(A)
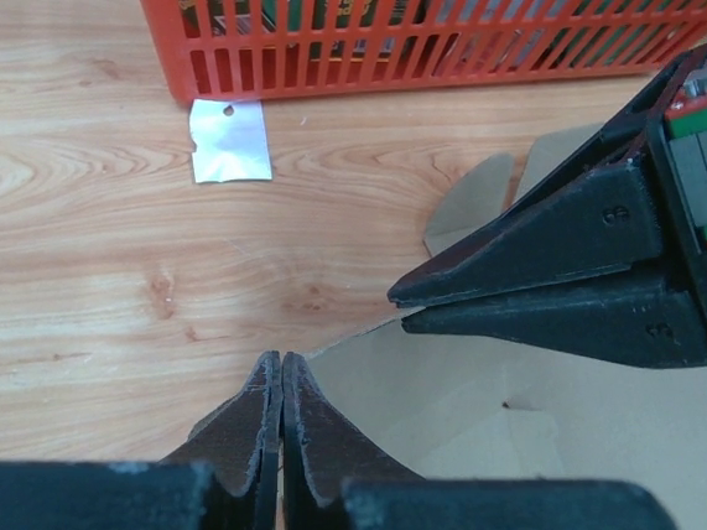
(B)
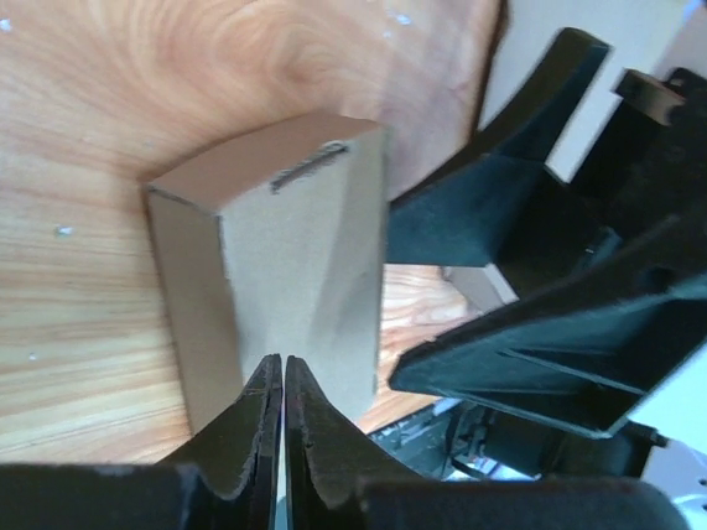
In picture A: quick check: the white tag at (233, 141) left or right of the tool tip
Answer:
left
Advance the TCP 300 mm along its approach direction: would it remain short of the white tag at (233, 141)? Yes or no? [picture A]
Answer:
no
